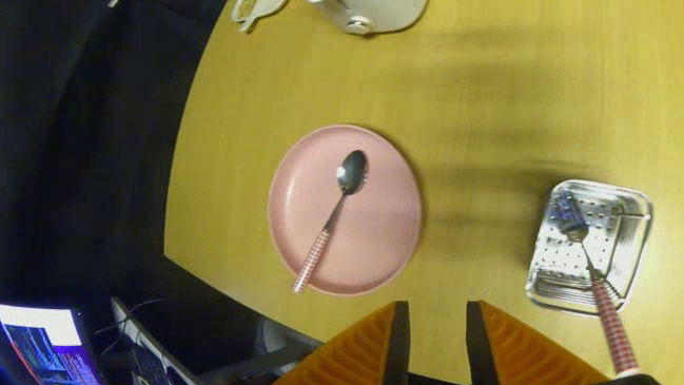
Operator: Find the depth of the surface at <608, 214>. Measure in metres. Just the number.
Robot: 0.236
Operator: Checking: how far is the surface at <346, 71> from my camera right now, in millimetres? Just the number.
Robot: 428
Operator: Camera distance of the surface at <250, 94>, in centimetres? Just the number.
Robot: 53.5
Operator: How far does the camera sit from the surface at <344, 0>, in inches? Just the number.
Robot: 12.7
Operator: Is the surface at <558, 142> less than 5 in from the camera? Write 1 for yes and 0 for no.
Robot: 0
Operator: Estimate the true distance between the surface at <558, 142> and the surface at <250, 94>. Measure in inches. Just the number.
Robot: 18.1
